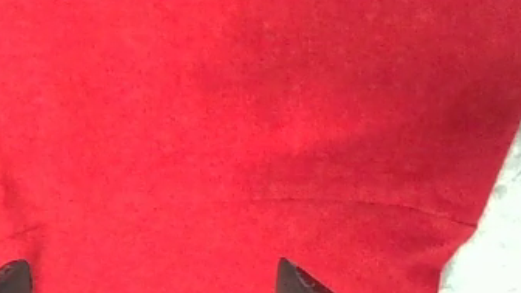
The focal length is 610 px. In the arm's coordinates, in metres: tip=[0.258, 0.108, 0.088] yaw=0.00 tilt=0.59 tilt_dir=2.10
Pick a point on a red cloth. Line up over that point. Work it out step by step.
Red cloth: at (154, 65)
Going straight down, the gripper lands at: (230, 177)
Gap right in the picture ≈ -0.028 m
Gap up in the picture ≈ 0.039 m
Picture right, in the arm's axes = (cos(yaw), sin(yaw)) = (cos(0.00), sin(0.00)) = (1.000, 0.000)
Picture up, in the arm's axes = (-sin(yaw), cos(yaw)) = (0.000, 1.000)
Move = gap right · picture right + gap up · picture up = -0.028 · (1.000, 0.000) + 0.039 · (0.000, 1.000) = (-0.028, 0.039) m
New position = tip + move = (0.258, 0.108) + (-0.028, 0.039) = (0.230, 0.147) m
Length of the move = √((-0.028)² + 0.039²) = 0.048 m
Already lined up (within 0.02 m)? 0.048 ≥ 0.02, so no
